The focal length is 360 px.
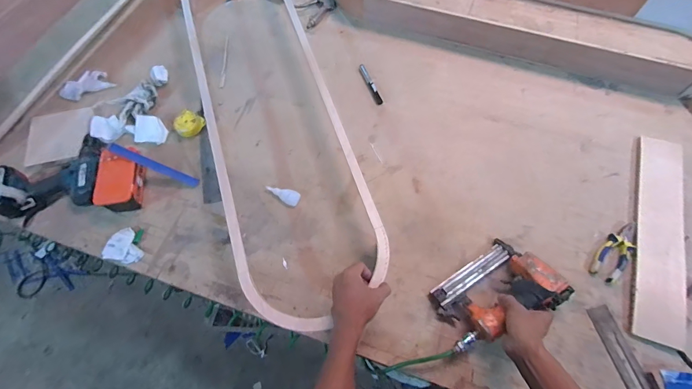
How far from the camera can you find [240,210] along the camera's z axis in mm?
830

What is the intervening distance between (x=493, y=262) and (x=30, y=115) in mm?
1208

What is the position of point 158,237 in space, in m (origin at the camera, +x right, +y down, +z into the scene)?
(-0.423, 0.096, 0.806)

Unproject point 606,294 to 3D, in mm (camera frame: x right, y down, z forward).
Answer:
(537, 206, 737)

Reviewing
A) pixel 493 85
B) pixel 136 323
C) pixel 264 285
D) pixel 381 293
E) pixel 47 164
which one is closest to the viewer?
pixel 381 293

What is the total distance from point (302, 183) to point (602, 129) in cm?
78.3

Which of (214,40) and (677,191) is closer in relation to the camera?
(677,191)

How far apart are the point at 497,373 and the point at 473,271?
0.633 feet

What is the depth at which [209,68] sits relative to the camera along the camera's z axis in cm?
104.2

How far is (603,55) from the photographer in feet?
3.15

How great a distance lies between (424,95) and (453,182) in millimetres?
297

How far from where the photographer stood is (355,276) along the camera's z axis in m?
0.64

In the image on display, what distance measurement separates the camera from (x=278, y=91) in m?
1.00

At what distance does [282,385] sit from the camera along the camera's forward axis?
4.518ft

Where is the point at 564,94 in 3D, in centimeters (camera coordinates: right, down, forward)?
(60.2, -27.6, 98.3)

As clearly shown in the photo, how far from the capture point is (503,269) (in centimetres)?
75.1

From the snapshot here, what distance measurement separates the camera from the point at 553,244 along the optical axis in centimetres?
79.6

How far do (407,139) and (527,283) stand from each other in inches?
17.25

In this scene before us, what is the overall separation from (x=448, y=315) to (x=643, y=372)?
36.4cm

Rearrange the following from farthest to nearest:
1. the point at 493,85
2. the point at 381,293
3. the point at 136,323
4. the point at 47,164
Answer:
the point at 136,323
the point at 493,85
the point at 47,164
the point at 381,293

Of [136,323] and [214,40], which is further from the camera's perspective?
[136,323]

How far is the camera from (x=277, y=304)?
0.74 m

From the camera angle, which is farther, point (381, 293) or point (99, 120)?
point (99, 120)
